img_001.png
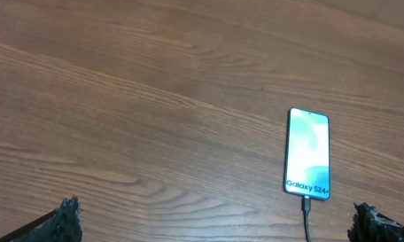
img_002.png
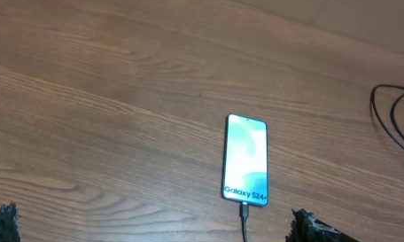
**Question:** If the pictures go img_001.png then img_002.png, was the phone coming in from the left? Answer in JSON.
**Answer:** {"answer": "no"}

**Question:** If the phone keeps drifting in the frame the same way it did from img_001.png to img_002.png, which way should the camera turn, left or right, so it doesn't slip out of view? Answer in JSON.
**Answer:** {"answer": "left"}

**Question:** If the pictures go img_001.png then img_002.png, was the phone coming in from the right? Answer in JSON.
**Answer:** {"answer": "yes"}

